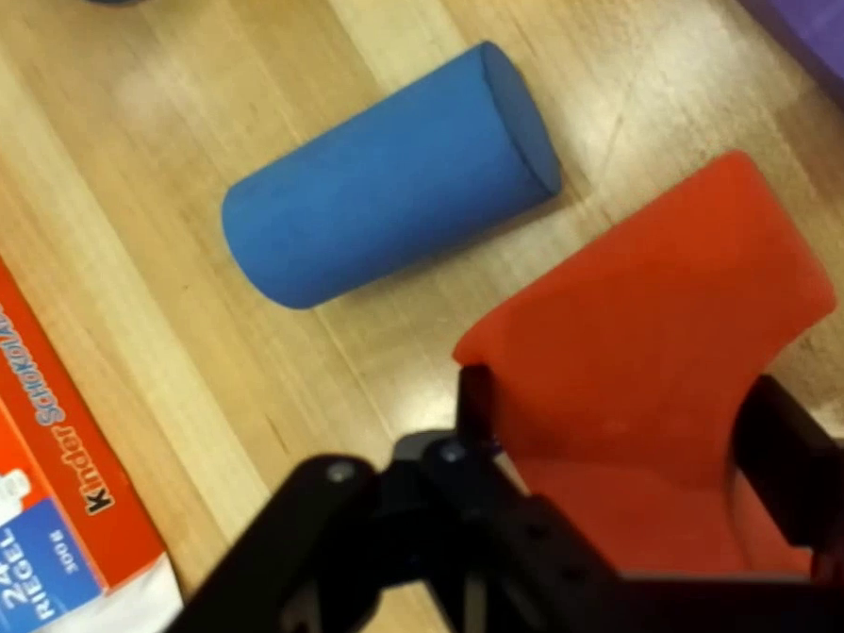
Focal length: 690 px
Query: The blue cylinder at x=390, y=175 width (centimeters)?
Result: Best guess: 3.8 cm.
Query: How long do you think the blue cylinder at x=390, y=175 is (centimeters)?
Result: Approximately 8.2 cm.
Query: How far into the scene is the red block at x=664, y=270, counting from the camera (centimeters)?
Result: The camera is 14.6 cm from the red block at x=664, y=270.
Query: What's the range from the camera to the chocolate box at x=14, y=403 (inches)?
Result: I'd estimate 8.6 in.
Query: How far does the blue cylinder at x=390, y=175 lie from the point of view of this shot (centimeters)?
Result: Maybe 15.4 cm.
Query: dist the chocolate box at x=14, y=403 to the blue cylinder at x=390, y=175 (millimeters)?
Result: That's roughly 156 mm.
